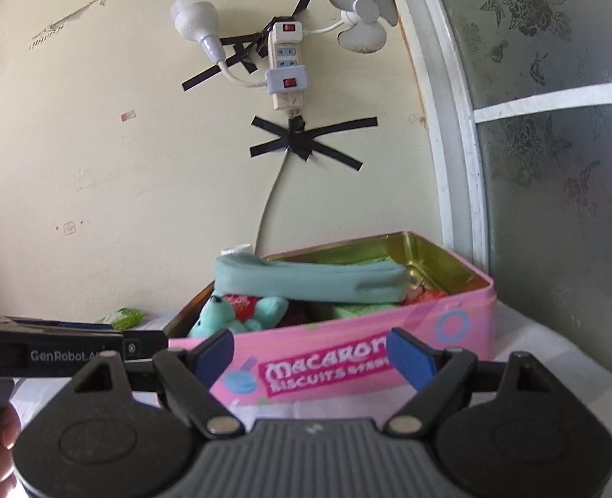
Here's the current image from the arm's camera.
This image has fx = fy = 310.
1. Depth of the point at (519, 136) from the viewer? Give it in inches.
~14.2 in
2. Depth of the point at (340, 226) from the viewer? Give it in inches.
~22.3 in
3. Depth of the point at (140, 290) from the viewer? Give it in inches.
~21.9 in
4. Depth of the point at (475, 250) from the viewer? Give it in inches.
~21.3 in
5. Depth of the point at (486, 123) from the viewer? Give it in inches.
~17.0 in
